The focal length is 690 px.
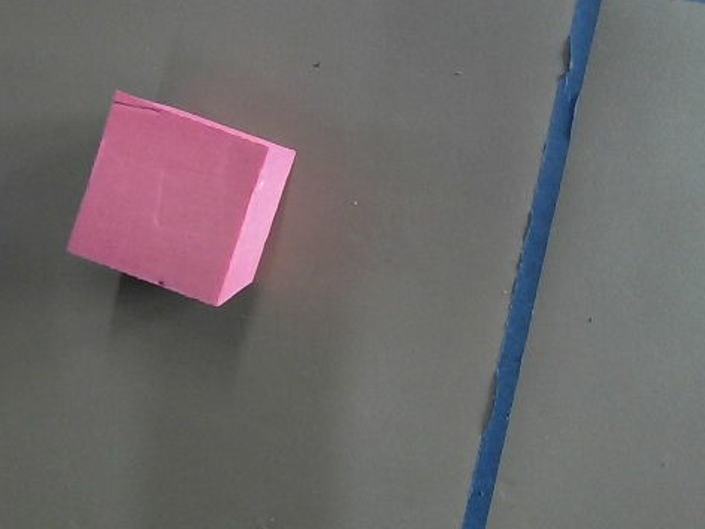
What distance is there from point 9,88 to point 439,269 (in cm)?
21.0

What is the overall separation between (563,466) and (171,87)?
0.242 metres

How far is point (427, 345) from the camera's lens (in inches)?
12.15

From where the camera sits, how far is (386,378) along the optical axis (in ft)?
1.023

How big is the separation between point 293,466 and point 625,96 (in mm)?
219

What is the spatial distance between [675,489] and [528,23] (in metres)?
0.213

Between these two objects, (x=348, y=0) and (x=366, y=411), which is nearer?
(x=348, y=0)

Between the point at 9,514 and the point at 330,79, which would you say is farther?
the point at 9,514

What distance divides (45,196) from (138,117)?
95mm

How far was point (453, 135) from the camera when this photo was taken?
297 millimetres

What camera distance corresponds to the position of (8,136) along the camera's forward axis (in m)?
0.312

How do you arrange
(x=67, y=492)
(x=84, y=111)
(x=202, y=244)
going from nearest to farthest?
(x=202, y=244)
(x=84, y=111)
(x=67, y=492)

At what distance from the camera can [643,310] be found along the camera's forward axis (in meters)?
0.299

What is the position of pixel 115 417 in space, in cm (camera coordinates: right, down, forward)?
(-10.9, 7.0, 32.4)

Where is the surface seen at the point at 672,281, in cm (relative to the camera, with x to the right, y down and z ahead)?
(13.8, 0.7, 29.7)

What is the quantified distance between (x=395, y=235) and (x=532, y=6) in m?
0.114

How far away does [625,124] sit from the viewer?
11.44 inches

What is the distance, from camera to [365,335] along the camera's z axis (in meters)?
0.310

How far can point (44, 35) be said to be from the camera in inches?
12.02

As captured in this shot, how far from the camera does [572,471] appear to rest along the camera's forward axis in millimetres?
310

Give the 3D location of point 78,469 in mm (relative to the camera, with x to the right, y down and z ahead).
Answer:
(-128, 95, 328)

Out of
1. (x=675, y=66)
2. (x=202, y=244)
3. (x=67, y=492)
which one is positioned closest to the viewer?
(x=202, y=244)

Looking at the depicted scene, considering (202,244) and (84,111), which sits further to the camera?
(84,111)
